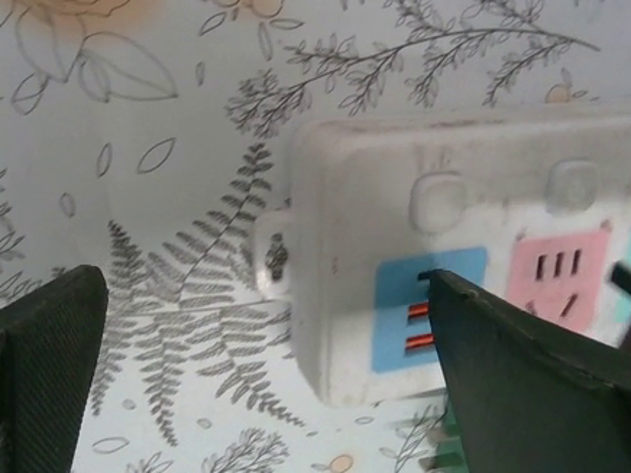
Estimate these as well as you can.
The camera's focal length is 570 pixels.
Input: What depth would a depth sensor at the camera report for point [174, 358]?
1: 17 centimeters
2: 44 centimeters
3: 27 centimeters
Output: 1
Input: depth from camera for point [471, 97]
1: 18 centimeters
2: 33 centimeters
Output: 1
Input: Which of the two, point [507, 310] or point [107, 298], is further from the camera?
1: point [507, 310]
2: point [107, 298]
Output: 2
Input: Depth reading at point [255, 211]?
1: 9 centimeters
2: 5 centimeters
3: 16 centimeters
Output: 3
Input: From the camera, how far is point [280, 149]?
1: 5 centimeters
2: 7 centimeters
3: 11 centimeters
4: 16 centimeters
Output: 4
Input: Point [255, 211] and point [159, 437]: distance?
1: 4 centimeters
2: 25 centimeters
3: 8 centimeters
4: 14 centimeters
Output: 3
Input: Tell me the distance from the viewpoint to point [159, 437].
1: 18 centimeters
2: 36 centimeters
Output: 1
